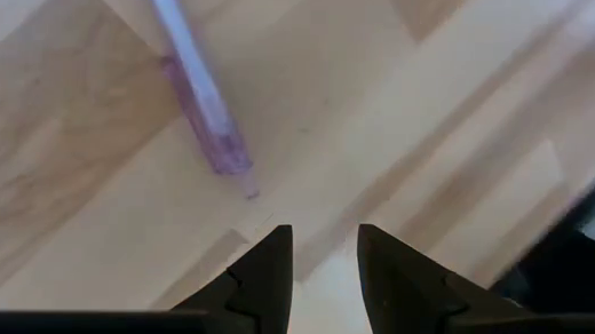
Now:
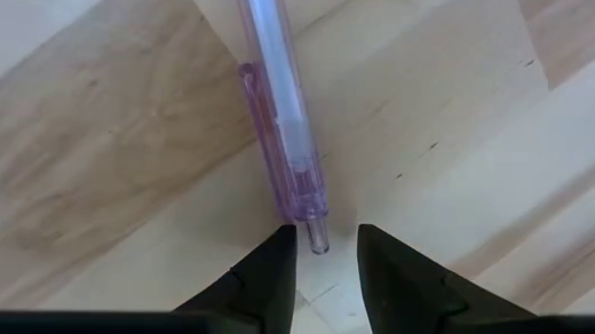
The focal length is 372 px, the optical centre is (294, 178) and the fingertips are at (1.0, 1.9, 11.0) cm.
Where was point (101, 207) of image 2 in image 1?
[60, 181]
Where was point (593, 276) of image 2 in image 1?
[477, 193]
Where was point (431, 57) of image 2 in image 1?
[312, 28]
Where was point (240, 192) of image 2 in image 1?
[176, 155]
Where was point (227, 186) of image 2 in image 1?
[163, 151]
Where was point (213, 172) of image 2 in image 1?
[150, 141]
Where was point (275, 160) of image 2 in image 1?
[200, 129]
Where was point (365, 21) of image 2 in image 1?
[253, 6]
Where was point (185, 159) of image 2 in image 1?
[125, 134]
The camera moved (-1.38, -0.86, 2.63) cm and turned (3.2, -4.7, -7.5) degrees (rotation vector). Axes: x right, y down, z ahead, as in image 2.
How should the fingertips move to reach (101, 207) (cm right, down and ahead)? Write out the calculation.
In image 1: (60, 181)
Lens distortion: small
Without the rotation = (60, 181) rotated by (-3.2, 4.7, 7.5) degrees = (101, 174)
Disparity in y = 174 - 207 = -33 px
Pixels from centre = 174 - 178 = -4 px
Depth = (focal length * move down - pixels from centre * move ahead) / disparity = (372 * (-0.86) - (-4) * 2.63) / (-33) = (-319.92 - (-10.52)) / (-33) = -309.4 / (-33) = 9.4 cm
Right of the camera = (x - centre x) * depth / focal length = (101 - 294) * 9.4 / 372 = -4.9 cm
Down from the camera = (y - centre y) * depth / focal length = (207 - 178) * 9.4 / 372 = 0.7 cm
From the fingertips = (right, down, depth) - fingertips = (-4.9, 0.7, 9.4) - (1.0, 1.9, 11.0) = (-5.9, -1.2, -1.6) cm
If I closed now, would that point be between the fingertips? no
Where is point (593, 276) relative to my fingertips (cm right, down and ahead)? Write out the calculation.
In image 1: (477, 193)
Lens distortion: small
Without the rotation = (477, 193) rotated by (-3.2, 4.7, 7.5) degrees = (513, 242)
Disparity in x = 513 - 593 = -80 px
Pixels from centre = 513 - 294 = 219 px
Depth = (focal length * move right - pixels from centre * move ahead) / disparity = (372 * (-1.38) - 219 * 2.63) / (-80) = (-513.36 - 575.97) / (-80) = -1089.33 / (-80) = 13.6 cm
Right of the camera ~ 11.1 cm
Down from the camera ~ 3.6 cm
From the fingertips = (right, down, depth) - fingertips = (11.1, 3.6, 13.6) - (1.0, 1.9, 11.0) = (10.1, 1.7, 2.6) cm
If I closed now, would that point be between the fingertips? no
